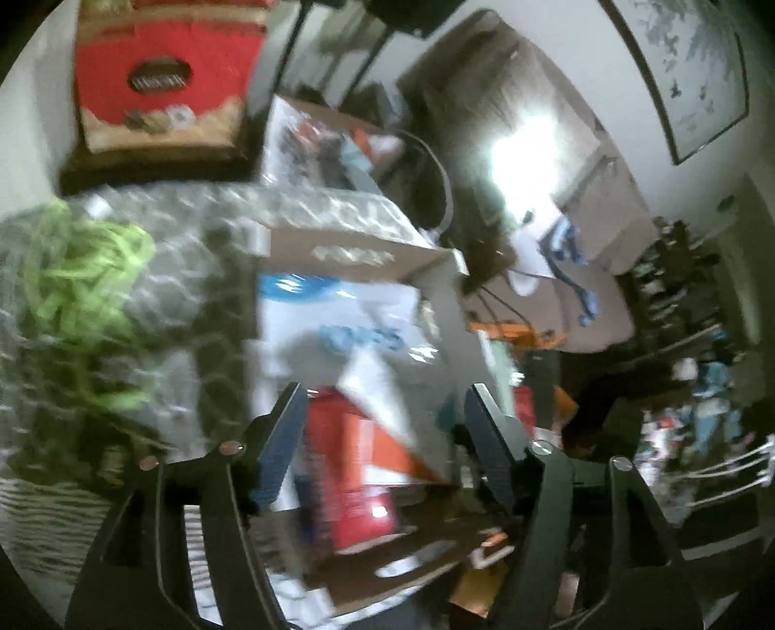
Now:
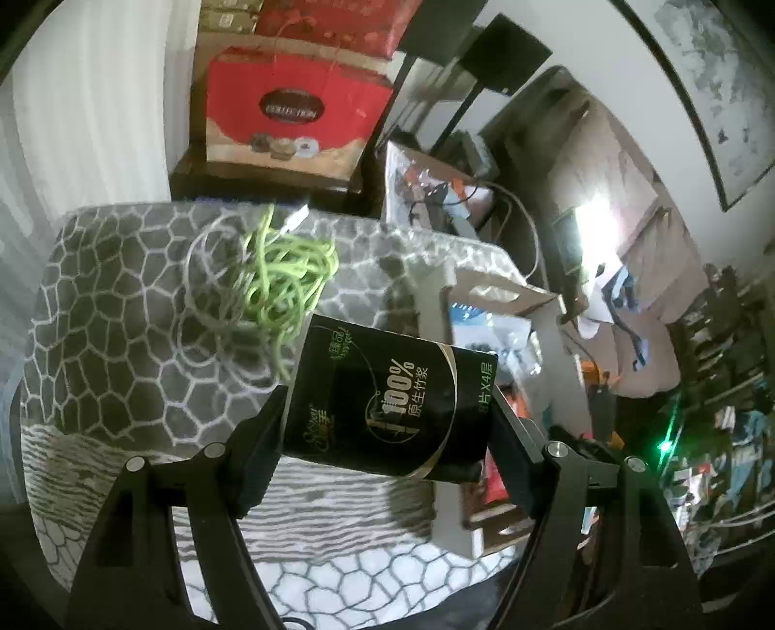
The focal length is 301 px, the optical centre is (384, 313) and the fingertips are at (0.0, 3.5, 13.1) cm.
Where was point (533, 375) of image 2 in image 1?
[421, 361]
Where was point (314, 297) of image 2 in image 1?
[116, 295]
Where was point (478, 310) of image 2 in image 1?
[330, 280]
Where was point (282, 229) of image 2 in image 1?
[83, 219]
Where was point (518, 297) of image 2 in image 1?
[394, 257]
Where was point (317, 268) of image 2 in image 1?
[114, 259]
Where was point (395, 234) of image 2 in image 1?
[228, 197]
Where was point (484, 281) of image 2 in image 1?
[330, 241]
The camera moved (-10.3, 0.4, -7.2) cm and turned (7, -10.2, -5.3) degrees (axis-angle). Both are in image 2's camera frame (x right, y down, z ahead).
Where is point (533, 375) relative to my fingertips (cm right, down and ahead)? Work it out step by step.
Match in image 1: (421, 361)
Lens distortion: too large to triangulate
Depth ≈ 31.5 cm
Right of the camera ≈ 17.3 cm
Down from the camera ≈ 7.3 cm
Offset = (right, down, depth) - fingertips = (17.3, 7.3, 31.5) - (0.0, 3.5, 13.1) = (17.3, 3.8, 18.4) cm
Is that point where the fingertips would close? no
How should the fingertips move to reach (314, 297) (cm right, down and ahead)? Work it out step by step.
Match in image 1: (116, 295)
Lens distortion: too large to triangulate
Depth ≈ 25.8 cm
Right of the camera ≈ -6.2 cm
Down from the camera ≈ -1.3 cm
Offset = (right, down, depth) - fingertips = (-6.2, -1.3, 25.8) - (0.0, 3.5, 13.1) = (-6.2, -4.8, 12.7) cm
Is that point where the fingertips would close? no
